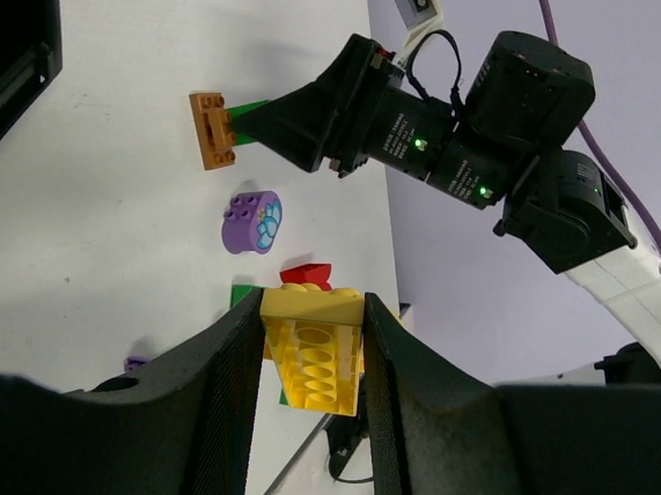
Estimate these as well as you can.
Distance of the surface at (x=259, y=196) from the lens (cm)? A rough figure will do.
41
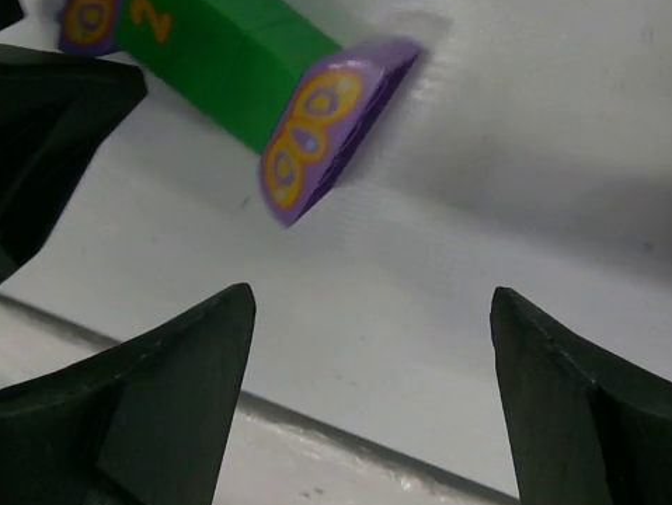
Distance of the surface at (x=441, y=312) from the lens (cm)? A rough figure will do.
21
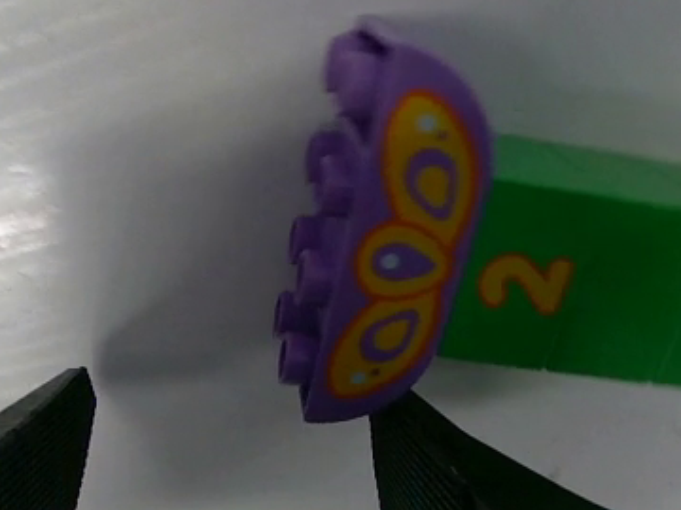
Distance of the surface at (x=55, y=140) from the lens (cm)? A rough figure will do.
13
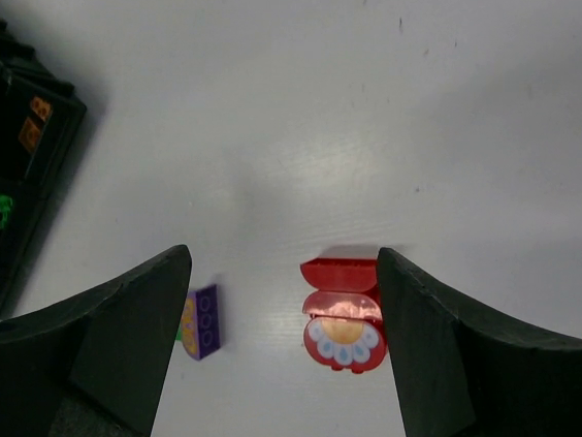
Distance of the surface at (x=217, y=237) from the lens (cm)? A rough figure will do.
38
